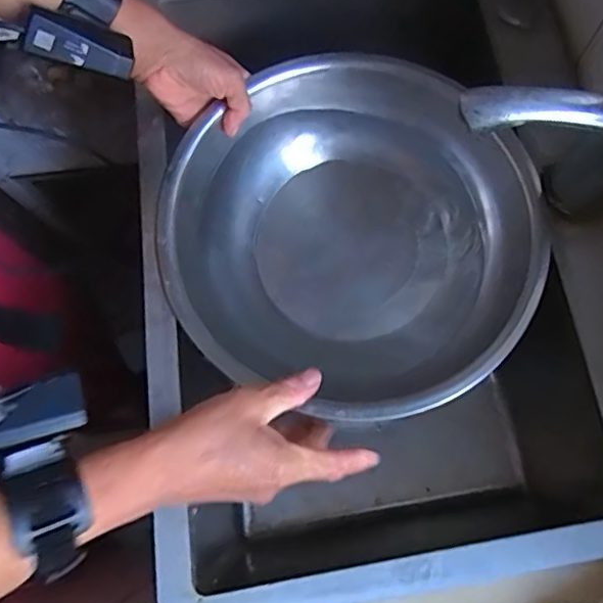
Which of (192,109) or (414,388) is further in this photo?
(192,109)

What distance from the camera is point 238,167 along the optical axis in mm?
552

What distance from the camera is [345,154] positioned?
1.848ft

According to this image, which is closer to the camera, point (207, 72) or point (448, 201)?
point (207, 72)

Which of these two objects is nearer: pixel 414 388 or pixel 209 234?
pixel 414 388

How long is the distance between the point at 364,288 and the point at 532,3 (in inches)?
12.52

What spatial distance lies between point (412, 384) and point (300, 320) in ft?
0.404

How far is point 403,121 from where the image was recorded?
1.787 ft

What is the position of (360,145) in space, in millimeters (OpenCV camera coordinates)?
(56, -150, 561)

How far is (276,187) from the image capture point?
56.3cm

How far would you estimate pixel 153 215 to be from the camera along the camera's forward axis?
1.612ft

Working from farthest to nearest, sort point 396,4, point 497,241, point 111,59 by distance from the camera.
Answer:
point 396,4 → point 497,241 → point 111,59

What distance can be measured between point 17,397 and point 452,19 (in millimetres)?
503

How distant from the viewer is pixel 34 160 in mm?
824

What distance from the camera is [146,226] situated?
1.606ft

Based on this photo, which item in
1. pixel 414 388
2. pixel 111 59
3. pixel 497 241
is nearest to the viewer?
pixel 111 59

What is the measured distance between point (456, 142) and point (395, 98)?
7.0cm

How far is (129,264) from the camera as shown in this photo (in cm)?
103.1

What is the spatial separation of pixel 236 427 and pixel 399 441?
0.976 feet

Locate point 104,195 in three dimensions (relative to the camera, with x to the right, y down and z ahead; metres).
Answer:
(-0.320, -0.176, 0.994)

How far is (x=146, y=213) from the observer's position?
1.613ft

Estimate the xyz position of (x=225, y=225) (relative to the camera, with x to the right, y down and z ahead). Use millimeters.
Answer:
(-67, -69, 534)

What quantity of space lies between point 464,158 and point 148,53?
0.288 meters
